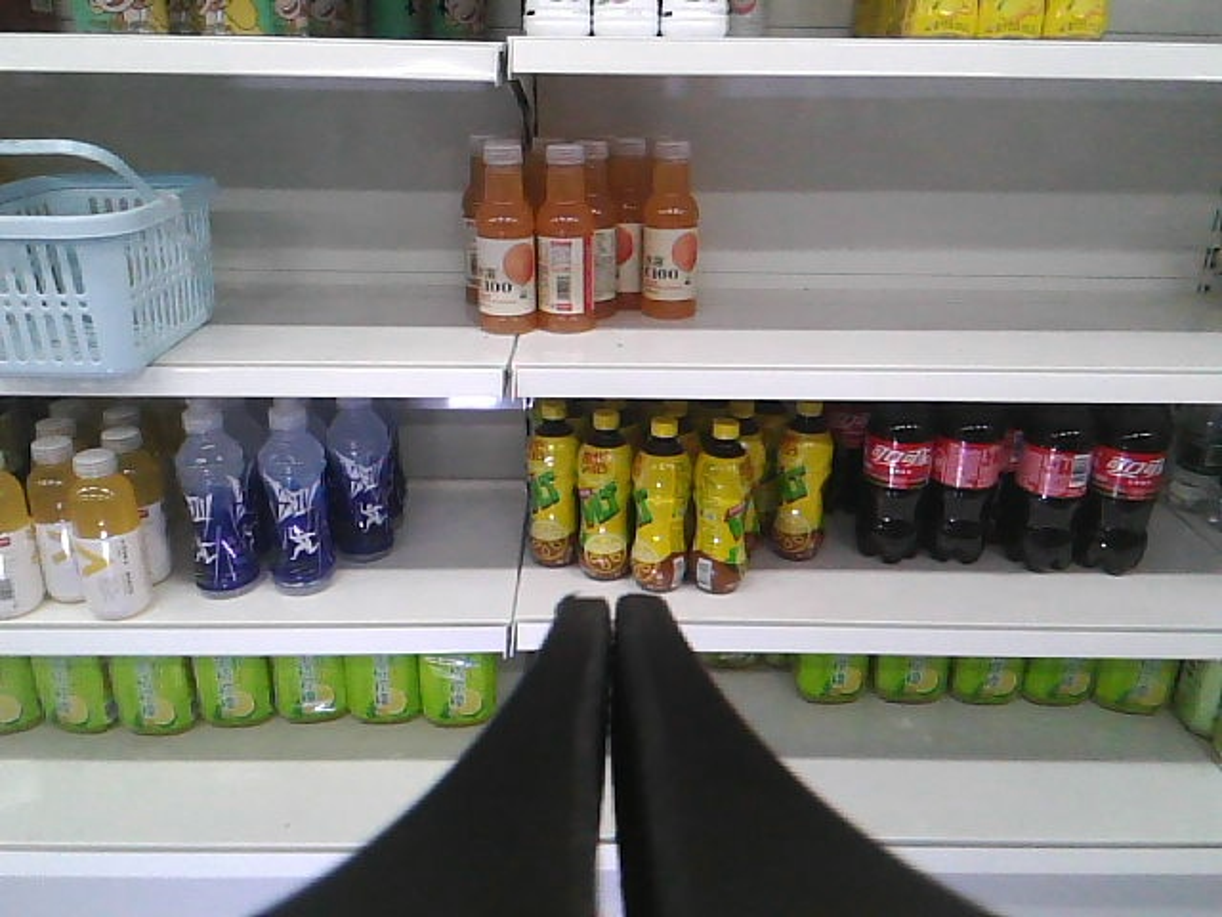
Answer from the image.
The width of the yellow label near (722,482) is 5 cm.
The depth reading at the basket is 84 cm.
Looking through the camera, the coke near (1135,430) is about 110 cm away.
